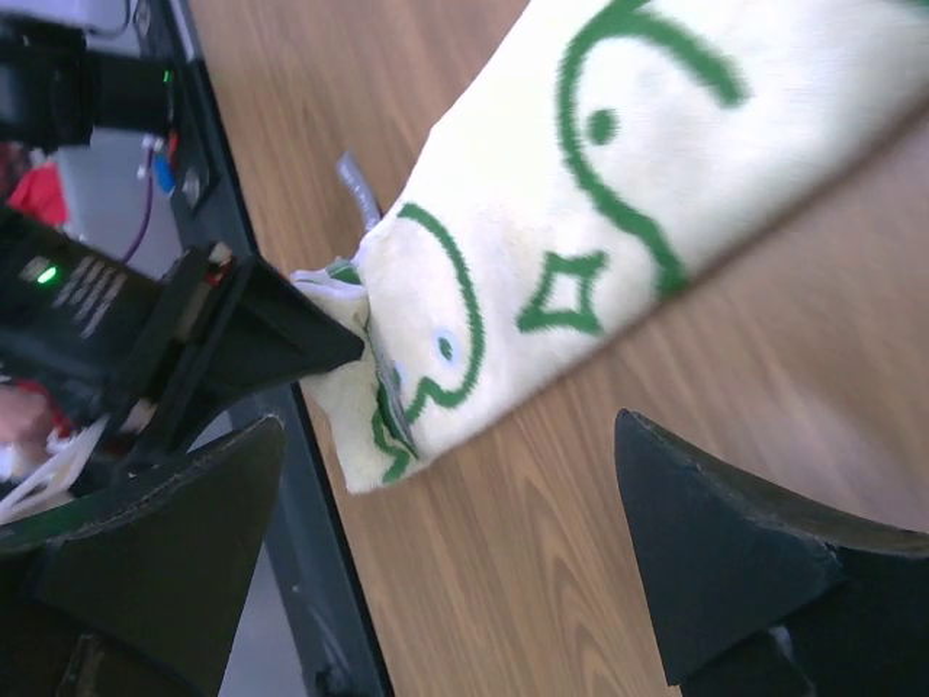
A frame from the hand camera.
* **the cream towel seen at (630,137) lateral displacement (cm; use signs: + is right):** 6.2
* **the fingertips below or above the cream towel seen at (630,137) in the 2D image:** below
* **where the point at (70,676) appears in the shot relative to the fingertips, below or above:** below
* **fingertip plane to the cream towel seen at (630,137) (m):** 0.101
